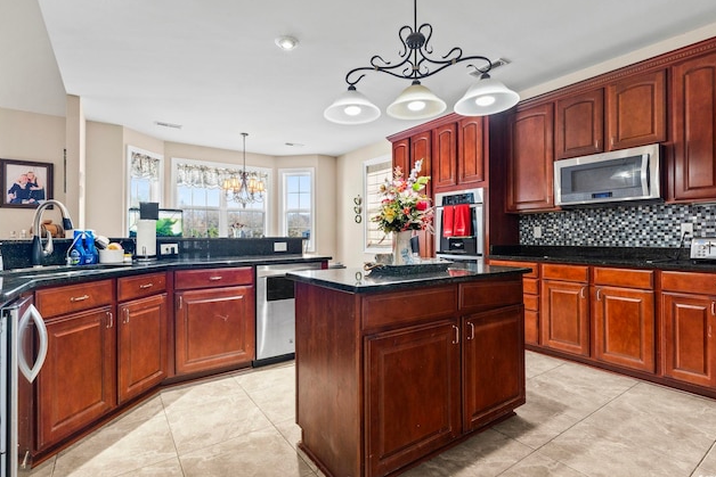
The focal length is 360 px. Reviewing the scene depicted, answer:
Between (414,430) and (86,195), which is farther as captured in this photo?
(86,195)

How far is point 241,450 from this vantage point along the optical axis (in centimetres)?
196

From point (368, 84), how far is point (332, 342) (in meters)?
2.88

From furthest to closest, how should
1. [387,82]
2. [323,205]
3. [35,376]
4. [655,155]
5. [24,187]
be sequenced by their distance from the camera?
[323,205] > [24,187] > [387,82] > [655,155] > [35,376]

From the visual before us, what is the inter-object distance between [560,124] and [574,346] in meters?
2.07

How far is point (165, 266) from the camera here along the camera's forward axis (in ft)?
8.84

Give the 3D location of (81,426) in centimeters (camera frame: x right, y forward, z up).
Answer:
(-156, 205, -106)

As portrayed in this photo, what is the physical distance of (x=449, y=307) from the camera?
5.99 ft

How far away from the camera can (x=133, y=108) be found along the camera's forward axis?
4442 millimetres

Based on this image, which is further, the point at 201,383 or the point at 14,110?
the point at 14,110

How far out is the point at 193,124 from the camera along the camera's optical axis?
202 inches

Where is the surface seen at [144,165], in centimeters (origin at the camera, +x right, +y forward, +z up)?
(-327, 554, 112)

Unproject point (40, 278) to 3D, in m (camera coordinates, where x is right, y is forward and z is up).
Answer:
(-1.67, 1.90, -0.21)

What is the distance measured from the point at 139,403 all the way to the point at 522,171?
156 inches

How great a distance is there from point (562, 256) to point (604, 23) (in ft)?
6.52

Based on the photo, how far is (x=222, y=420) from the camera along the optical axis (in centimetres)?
228

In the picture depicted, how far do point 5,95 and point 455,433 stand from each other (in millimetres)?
5944

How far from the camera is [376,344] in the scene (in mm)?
1564

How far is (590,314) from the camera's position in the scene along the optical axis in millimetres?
3095

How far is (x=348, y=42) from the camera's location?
9.62 ft

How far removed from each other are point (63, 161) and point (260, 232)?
3.18 metres

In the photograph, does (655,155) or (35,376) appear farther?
(655,155)

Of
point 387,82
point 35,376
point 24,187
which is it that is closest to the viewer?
point 35,376
